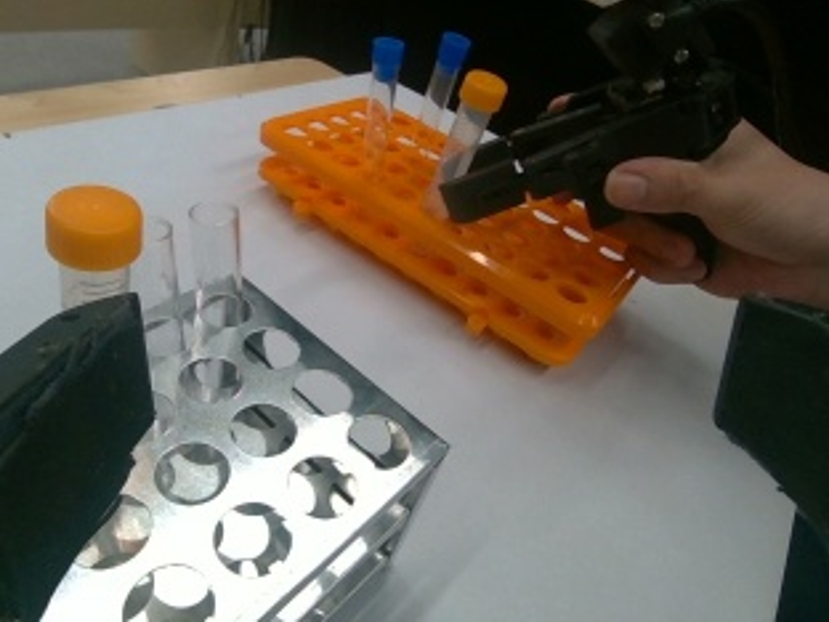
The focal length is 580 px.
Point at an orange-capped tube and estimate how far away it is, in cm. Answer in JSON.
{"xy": [482, 91], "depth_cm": 27.3}
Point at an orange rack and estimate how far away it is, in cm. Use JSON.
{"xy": [538, 277], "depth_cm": 31.8}
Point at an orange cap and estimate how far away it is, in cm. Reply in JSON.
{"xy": [91, 221], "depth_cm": 13.1}
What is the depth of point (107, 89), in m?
0.52
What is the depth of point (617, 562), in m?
0.24
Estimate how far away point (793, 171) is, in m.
0.27
